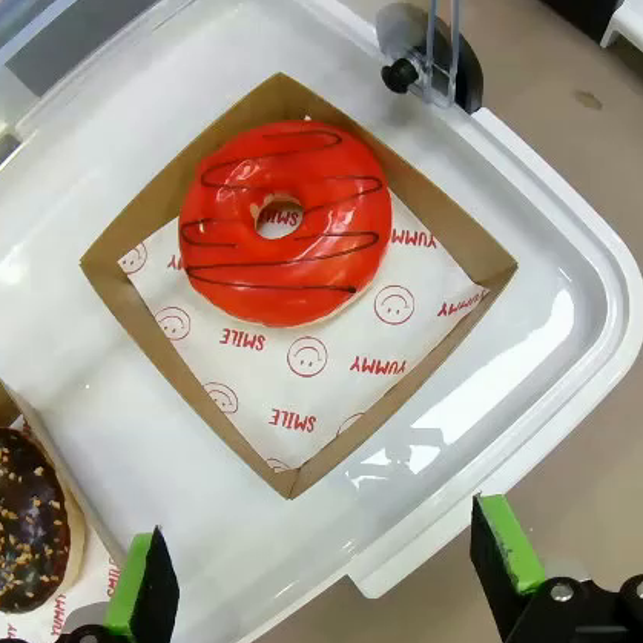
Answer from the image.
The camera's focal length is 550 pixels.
(1) Exceeds 8 inches in width: the red-glazed donut at pixel column 290, row 280?
Solution: no
(2) Compute the depth of the brown cardboard tray at pixel column 280, row 98 in camera coordinates.
Solution: 9.5 inches
